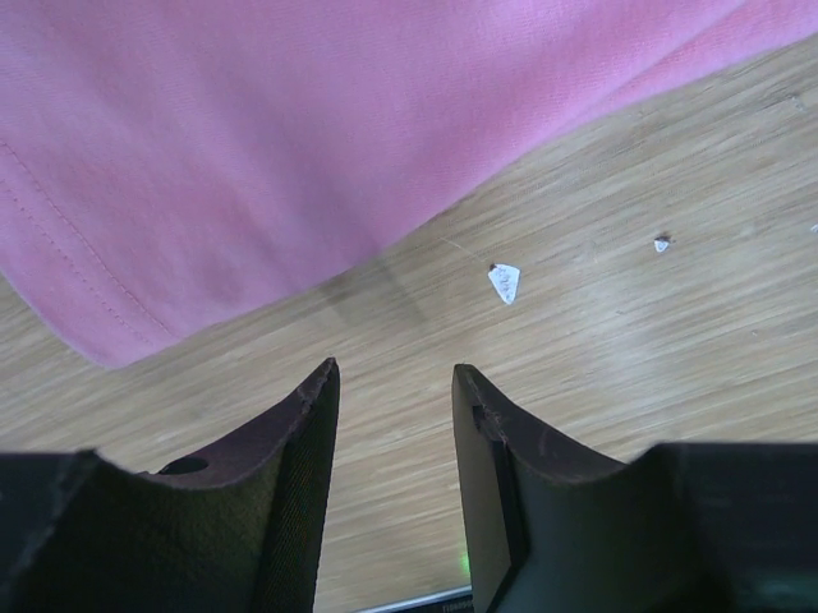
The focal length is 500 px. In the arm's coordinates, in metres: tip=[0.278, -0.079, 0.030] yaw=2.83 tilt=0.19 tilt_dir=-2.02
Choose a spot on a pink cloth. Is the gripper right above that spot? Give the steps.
Pink cloth: pixel (208, 156)
Spot straight below the gripper: (397, 326)
Gap right in the picture ≈ -0.047 m
Gap up in the picture ≈ 0.058 m
Picture right, in the arm's axes = (cos(yaw), sin(yaw)) = (cos(2.83), sin(2.83)) = (-0.952, 0.307)
Picture up, in the arm's axes = (-sin(yaw), cos(yaw)) = (-0.307, -0.952)
Move = gap right · picture right + gap up · picture up = -0.047 · (-0.952, 0.307) + 0.058 · (-0.307, -0.952) = (0.027, -0.070) m
Goal = tip + move = (0.278, -0.079) + (0.027, -0.070) = (0.305, -0.149) m
Length of the move = √(0.027² + (-0.070)²) = 0.075 m
Lined up (within 0.02 m)? 0.075 ≥ 0.02, so no
